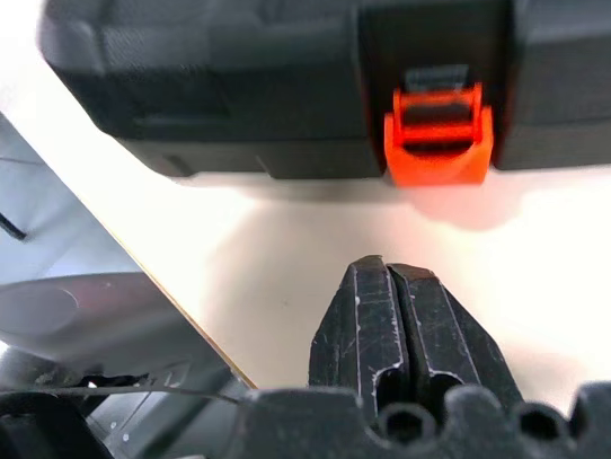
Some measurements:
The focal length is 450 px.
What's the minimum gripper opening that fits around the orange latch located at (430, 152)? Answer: The true width of the orange latch located at (430, 152) is 2.8 cm.
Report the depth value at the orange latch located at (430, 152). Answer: From the lens, the orange latch located at (430, 152) is about 12.7 cm away.
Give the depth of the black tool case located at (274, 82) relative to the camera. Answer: The distance from the camera to the black tool case located at (274, 82) is 11.5 cm.
